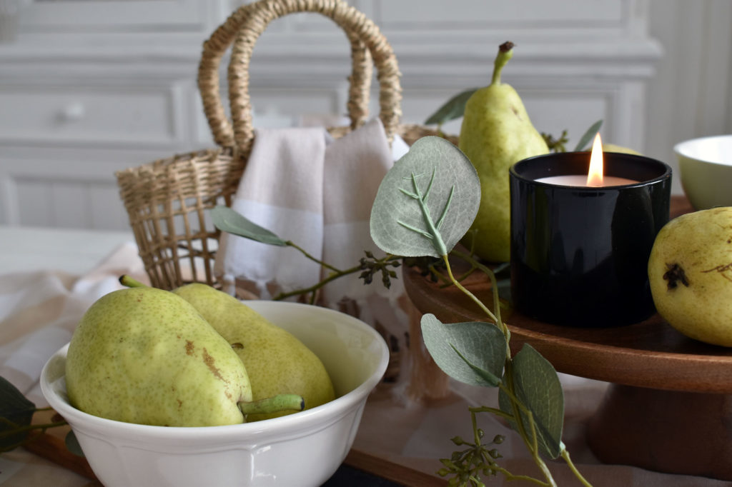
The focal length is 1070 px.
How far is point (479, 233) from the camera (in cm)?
59.8
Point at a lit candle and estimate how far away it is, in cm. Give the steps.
Position in the image: (585, 236)
Opposite edges: (565, 324), (598, 140)
Size in pixels = sqrt((598 - 565)^2 + (324 - 140)^2) = 187 px
True size: about 8.8 cm
Depth = focal length * true size / size in pixels = 1070 * 8.8 / 187 = 50.4 cm
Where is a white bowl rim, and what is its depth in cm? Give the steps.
Position in the image: (231, 428)
Opposite edges: (66, 420), (379, 378)
Size in pixels = sqrt((379 - 66)^2 + (420 - 378)^2) = 316 px
True size: about 13.7 cm
Depth = focal length * true size / size in pixels = 1070 * 13.7 / 316 = 46.4 cm
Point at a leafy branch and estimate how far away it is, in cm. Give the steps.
Position in the image: (462, 338)
Opposite edges: (384, 181), (553, 485)
Size in pixels = sqrt((553 - 384)^2 + (485 - 181)^2) = 348 px
True size: about 15.4 cm
Depth = focal length * true size / size in pixels = 1070 * 15.4 / 348 = 47.4 cm
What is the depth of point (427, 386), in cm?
62.1
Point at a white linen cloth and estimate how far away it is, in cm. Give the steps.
Position in the image: (312, 216)
Opposite edges: (317, 128), (322, 301)
Size in pixels = sqrt((322 - 317)^2 + (301 - 128)^2) = 173 px
True size: about 12.0 cm
Depth = focal length * true size / size in pixels = 1070 * 12.0 / 173 = 74.2 cm
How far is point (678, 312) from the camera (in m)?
0.479
